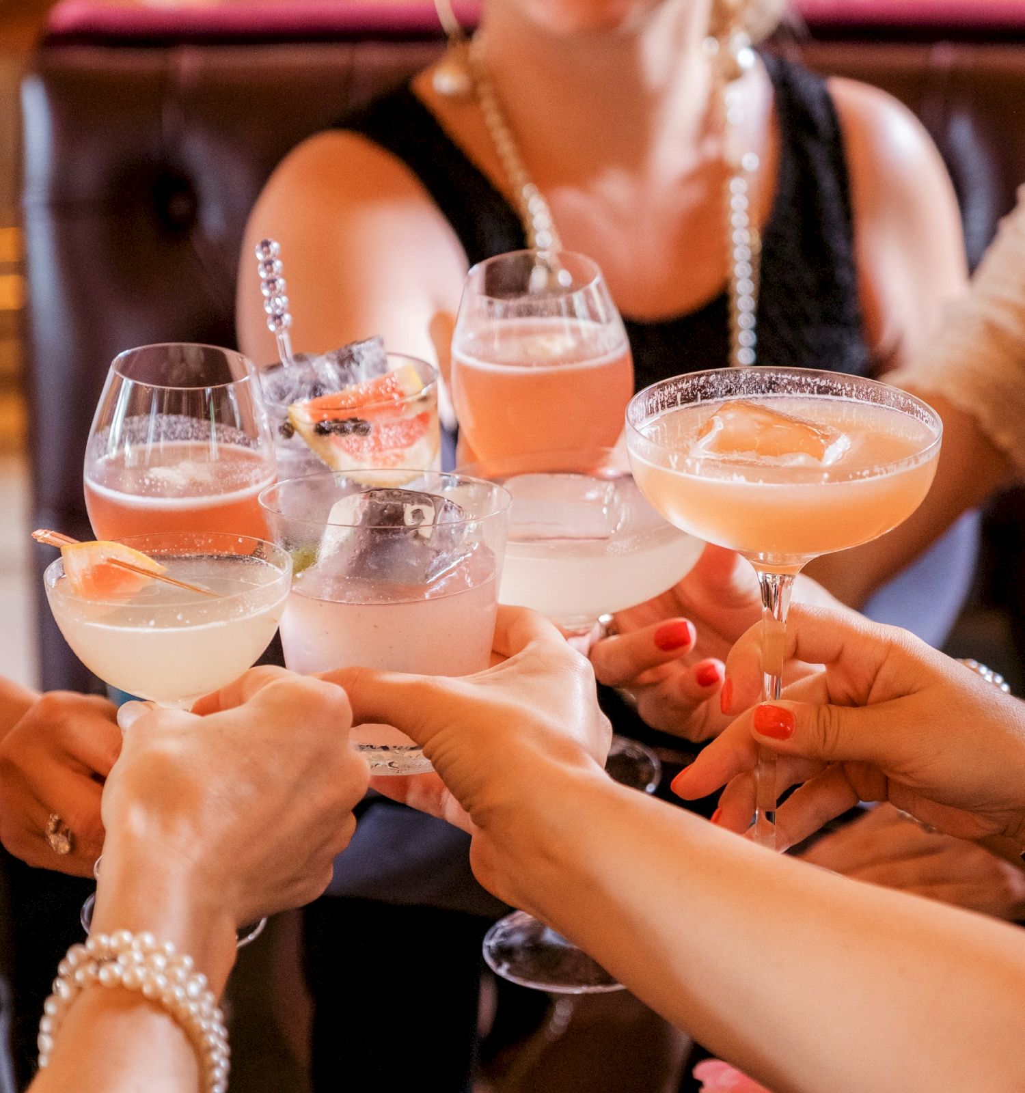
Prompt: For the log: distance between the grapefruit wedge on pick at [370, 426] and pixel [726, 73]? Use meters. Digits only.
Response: 0.518

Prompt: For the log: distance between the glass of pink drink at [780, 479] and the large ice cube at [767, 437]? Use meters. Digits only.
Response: 0.021

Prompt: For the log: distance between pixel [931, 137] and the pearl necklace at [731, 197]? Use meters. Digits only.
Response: 0.133

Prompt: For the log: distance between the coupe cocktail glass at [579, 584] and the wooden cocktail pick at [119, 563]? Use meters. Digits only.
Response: 0.173

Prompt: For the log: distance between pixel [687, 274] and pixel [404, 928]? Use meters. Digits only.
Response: 0.580

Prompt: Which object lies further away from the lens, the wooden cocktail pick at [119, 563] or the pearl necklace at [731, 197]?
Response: pearl necklace

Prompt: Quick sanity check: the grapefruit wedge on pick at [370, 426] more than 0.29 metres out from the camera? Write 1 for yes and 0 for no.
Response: 1

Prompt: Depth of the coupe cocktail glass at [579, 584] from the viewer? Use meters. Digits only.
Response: 0.703

